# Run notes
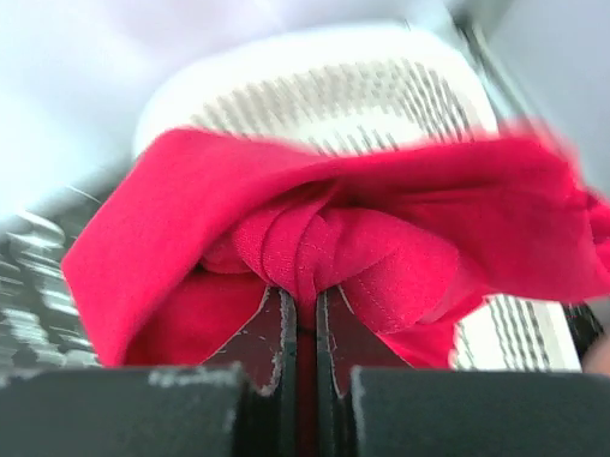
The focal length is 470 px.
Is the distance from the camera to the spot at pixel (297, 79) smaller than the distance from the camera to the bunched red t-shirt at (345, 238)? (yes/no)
no

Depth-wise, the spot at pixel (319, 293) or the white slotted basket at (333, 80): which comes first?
the spot at pixel (319, 293)

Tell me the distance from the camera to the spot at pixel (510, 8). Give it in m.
0.405 meters

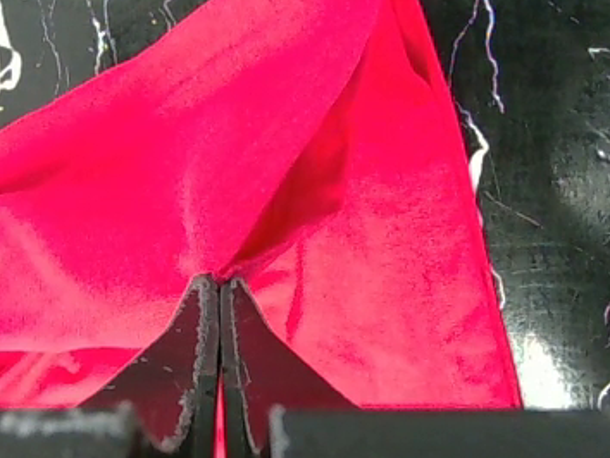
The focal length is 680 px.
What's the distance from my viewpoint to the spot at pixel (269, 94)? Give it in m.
0.246 meters

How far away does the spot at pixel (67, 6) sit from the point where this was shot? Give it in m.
0.311 meters

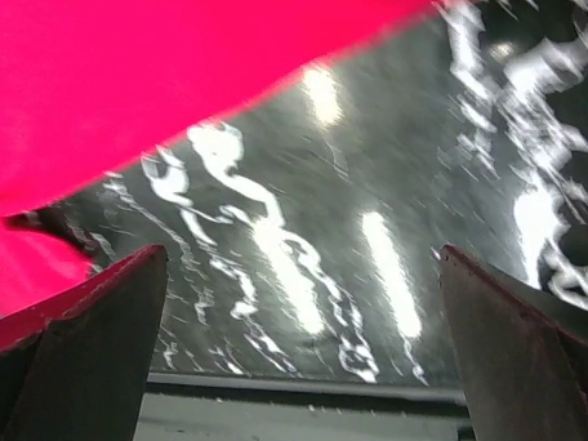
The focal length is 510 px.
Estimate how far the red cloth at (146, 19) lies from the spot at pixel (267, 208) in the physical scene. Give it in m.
0.105 meters

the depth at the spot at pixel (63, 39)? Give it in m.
0.217 meters

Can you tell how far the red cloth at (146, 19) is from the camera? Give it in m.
0.199 meters

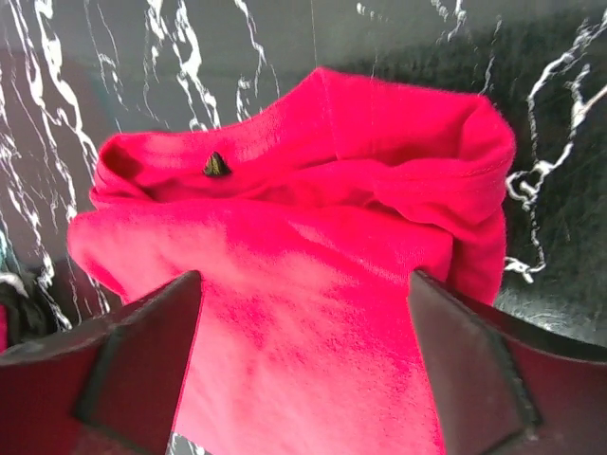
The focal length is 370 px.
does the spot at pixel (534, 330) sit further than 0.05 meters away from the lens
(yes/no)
yes

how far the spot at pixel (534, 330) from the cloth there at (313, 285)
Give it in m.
0.091 meters

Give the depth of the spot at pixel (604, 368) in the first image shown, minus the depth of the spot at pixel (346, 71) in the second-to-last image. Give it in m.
0.159 meters

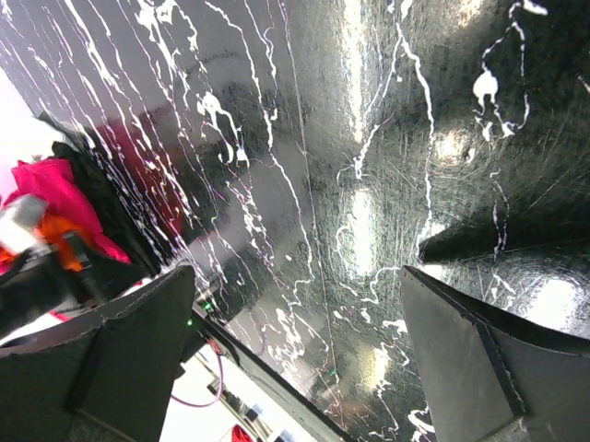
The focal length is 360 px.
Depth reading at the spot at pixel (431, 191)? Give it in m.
0.123 meters

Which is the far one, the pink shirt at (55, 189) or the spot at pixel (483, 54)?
the pink shirt at (55, 189)

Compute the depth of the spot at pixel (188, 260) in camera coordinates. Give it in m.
0.435 meters

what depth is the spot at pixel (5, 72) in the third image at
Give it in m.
0.240 meters

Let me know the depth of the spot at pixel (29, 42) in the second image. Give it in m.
0.322 meters

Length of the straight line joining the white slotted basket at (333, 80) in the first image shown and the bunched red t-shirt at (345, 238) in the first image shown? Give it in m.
0.264 meters

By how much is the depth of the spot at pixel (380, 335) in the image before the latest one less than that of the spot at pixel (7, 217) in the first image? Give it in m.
0.235 meters

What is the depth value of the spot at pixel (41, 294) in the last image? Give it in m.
0.398 meters

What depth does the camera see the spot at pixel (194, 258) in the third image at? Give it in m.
0.306 meters

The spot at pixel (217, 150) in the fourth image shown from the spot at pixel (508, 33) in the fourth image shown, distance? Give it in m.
0.139 meters

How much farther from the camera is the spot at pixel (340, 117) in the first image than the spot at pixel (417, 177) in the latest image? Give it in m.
0.271 meters

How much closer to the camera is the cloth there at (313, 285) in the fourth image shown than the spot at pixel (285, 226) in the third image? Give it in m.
0.102 meters

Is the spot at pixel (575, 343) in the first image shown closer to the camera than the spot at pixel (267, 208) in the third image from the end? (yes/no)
no

